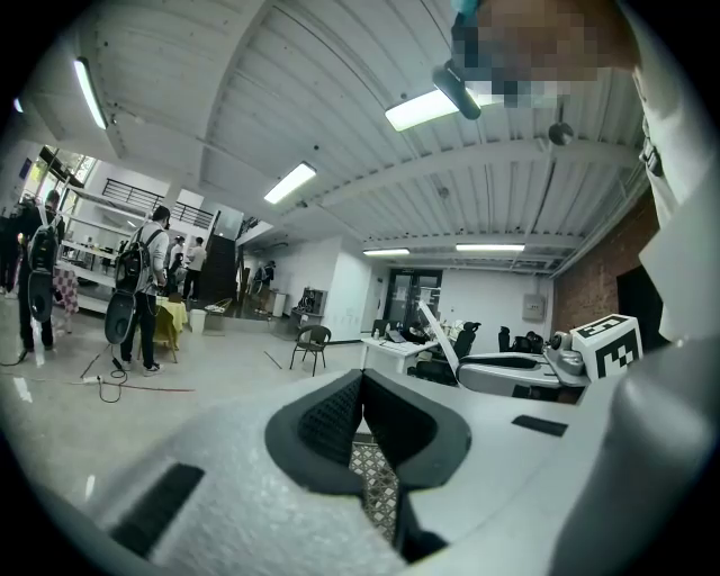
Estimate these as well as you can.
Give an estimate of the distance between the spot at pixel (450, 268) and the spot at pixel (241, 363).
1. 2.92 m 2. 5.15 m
2

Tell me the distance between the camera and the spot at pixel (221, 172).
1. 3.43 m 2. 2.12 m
2

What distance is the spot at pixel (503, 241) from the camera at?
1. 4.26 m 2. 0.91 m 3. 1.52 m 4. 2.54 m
4

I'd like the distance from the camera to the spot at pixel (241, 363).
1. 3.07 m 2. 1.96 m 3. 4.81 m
2

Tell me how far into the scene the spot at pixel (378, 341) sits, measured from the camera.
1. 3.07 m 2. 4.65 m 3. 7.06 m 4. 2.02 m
4

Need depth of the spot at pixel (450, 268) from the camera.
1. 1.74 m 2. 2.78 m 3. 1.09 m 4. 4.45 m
4

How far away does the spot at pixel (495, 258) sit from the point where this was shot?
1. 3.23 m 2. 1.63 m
1

